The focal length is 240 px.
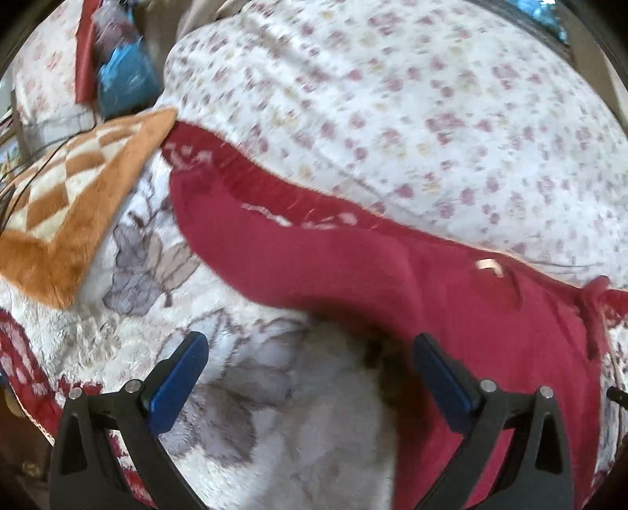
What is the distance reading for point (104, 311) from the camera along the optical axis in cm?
18.6

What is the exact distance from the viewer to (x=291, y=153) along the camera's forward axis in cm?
39.1

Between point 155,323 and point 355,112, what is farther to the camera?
point 355,112

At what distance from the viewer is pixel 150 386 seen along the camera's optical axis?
0.204ft

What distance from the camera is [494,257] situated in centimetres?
33.0

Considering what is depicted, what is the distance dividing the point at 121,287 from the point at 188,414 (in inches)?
6.49

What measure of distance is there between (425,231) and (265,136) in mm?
329

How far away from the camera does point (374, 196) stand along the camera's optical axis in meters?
0.386

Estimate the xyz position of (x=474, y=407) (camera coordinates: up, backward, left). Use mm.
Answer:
(-47, -55, -53)

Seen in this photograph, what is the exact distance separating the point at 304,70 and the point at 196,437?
55.1cm

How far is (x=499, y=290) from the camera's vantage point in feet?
0.830

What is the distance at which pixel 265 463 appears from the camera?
0.378 feet

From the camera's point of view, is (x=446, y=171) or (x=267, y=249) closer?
(x=267, y=249)

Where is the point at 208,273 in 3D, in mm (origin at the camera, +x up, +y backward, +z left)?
(-11, -246, 112)

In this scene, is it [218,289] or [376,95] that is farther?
[376,95]

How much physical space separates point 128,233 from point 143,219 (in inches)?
1.10

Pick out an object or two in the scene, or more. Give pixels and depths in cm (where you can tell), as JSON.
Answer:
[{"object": "flowered sheet", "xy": [432, 118], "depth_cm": 32.3}, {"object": "plush blanket", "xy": [275, 392], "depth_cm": 14.9}, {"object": "orange blanket", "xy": [71, 204]}]

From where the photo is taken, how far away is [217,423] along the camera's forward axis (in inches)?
4.91
